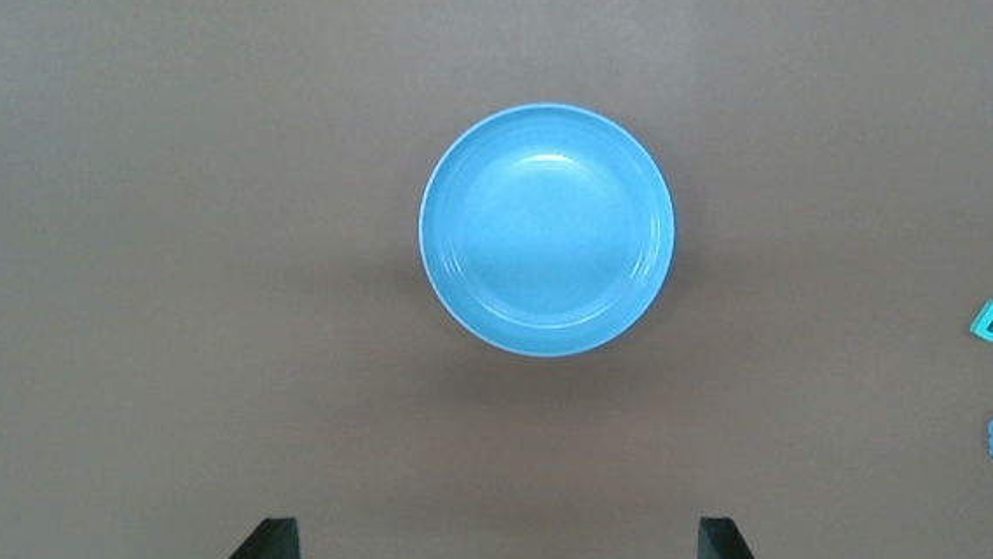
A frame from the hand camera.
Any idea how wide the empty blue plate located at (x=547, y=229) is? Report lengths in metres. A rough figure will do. 0.20 metres
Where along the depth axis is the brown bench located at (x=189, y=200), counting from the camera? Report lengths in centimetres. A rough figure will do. 55 centimetres
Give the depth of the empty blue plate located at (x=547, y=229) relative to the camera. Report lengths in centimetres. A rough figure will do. 54 centimetres
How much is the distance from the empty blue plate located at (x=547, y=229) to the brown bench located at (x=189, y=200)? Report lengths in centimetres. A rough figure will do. 29 centimetres
